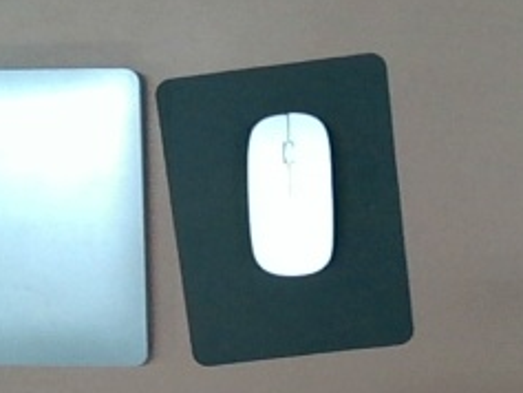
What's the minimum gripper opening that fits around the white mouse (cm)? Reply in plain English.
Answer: The white mouse has a width of 6cm.
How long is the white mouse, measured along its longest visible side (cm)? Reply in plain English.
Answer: The overall length of the white mouse works out to 11cm.
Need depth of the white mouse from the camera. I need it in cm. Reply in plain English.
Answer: The distance between the lens and the white mouse is 60cm.
